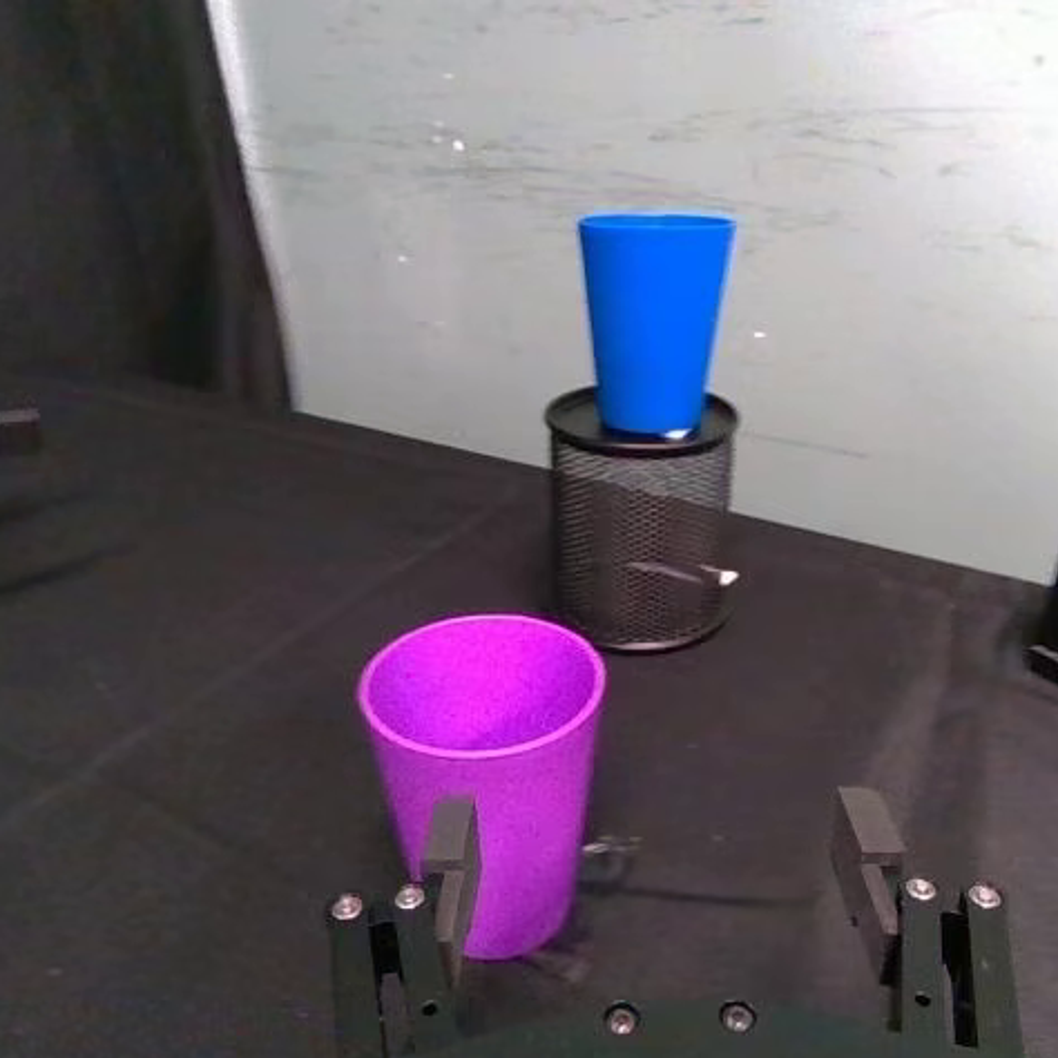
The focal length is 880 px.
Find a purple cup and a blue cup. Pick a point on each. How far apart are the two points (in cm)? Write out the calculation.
Purple cup: pixel (483, 704), depth ≈ 26.6 cm
Blue cup: pixel (655, 268), depth ≈ 32.8 cm
Difference in the image plane ≈ 16.1 cm
Depth difference = 32.8 - 26.6 = 6.2 cm
Distance = √(difference in the image plane² + depth difference²) = √(16.1² + 6.2²) = 17.3 cm
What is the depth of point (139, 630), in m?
0.398
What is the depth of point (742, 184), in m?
0.715
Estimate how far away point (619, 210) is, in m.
0.783
